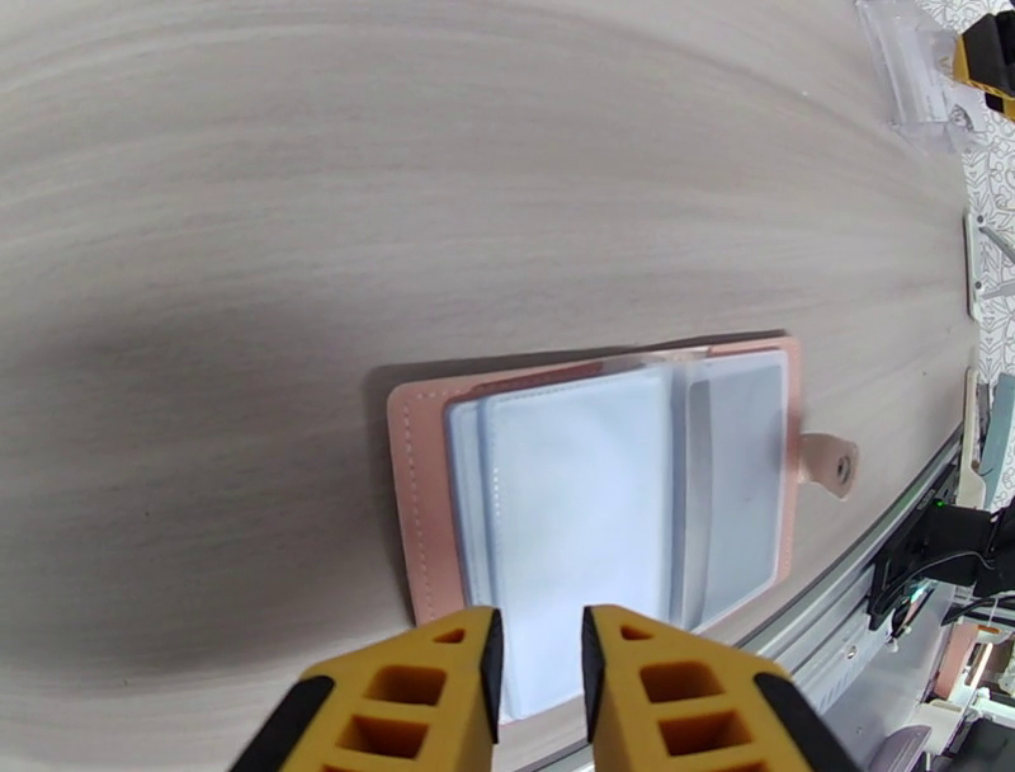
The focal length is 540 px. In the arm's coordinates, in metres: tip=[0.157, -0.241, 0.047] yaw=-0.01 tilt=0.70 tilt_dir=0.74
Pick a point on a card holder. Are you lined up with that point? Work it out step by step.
Card holder: pixel (421, 508)
Spot straight below the gripper: (452, 569)
Error right in the image ~ -0.007 m
Error up in the image ~ 0.017 m
Image right, in the arm's axes = (cos(yaw), sin(yaw)) = (cos(-0.01), sin(-0.01)) = (1.000, -0.010)
Image up, in the arm's axes = (-sin(yaw), cos(yaw)) = (0.010, 1.000)
Move = error right * image right + error up * image up = -0.007 * (1.000, -0.010) + 0.017 * (0.010, 1.000) = (-0.007, 0.017) m
Target = tip + move = (0.157, -0.241) + (-0.007, 0.017) = (0.150, -0.224) m
Length of the move = sqrt((-0.007)**2 + 0.017**2) = 0.018 m
Lined up (within 0.02 m)? 0.018 < 0.02, so yes
